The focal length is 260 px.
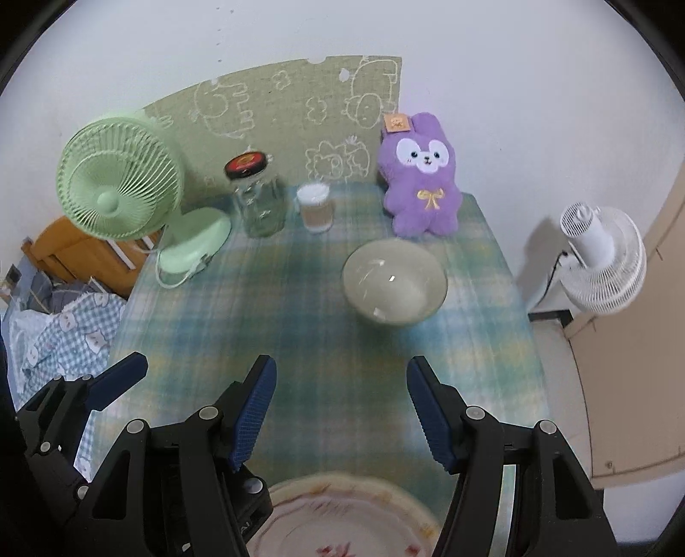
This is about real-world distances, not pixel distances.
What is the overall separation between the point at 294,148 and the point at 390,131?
186mm

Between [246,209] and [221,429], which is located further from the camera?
[246,209]

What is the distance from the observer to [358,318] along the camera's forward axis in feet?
1.156

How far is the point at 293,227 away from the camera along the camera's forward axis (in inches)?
18.23

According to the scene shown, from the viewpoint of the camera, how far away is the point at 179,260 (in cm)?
42.0

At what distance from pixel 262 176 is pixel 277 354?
266 millimetres

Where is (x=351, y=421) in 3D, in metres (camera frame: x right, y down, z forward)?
(0.012, 0.146, 0.277)

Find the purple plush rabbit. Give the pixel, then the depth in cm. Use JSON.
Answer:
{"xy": [422, 180], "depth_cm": 37.2}

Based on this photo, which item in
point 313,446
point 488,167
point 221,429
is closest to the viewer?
point 221,429

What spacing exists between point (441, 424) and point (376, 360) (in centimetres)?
24.7

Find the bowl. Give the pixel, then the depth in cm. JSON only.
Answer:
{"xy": [394, 283], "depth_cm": 35.1}

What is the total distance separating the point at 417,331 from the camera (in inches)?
13.23

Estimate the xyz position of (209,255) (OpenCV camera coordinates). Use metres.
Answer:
(-0.236, -0.068, 0.429)

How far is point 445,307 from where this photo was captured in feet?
1.155

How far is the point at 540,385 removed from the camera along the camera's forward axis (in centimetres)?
27.0

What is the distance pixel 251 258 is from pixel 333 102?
0.310 metres

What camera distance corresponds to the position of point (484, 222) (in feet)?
1.468

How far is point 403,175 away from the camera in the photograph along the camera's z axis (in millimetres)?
381

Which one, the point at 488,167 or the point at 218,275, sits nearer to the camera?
the point at 218,275
